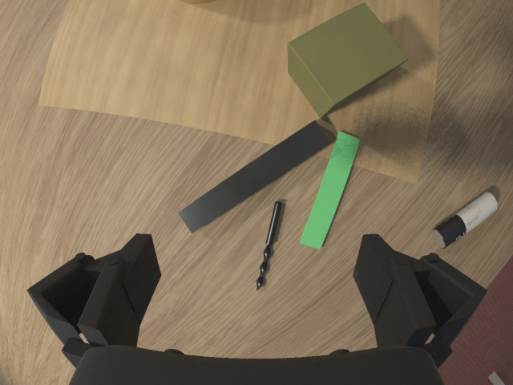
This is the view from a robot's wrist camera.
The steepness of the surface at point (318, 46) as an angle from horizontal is 0 deg.
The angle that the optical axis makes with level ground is 78 deg.
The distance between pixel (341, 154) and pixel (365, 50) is 8.5 cm.
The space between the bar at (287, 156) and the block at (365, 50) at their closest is 0.6 cm.
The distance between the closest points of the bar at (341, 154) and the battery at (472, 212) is 9.4 cm.
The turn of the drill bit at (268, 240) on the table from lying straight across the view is 78 deg.
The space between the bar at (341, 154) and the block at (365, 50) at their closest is 1.6 cm.
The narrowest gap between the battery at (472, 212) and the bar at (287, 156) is 12.1 cm.
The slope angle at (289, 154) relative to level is 0 deg.
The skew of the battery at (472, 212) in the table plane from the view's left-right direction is 29 deg.
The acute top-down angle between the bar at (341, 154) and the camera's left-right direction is 73 deg.
